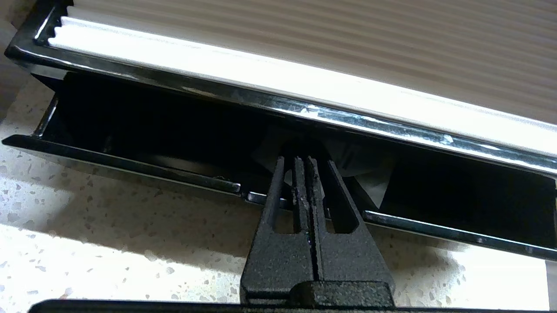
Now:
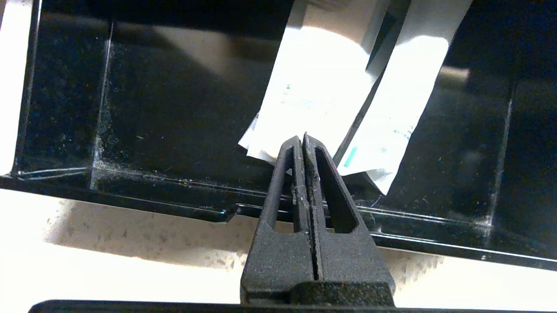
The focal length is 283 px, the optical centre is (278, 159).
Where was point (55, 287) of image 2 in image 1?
out of view
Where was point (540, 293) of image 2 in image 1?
out of view
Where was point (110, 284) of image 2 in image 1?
out of view
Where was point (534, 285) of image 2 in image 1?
out of view
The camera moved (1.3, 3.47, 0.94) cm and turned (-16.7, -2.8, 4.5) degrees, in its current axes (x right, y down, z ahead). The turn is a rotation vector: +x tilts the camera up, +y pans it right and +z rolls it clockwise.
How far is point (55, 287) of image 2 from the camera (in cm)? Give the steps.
Same point in image 1: out of view, so can't triangulate
Depth ~ 14.7 cm
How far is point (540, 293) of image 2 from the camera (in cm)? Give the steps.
Same point in image 1: out of view, so can't triangulate
Depth ~ 14.4 cm
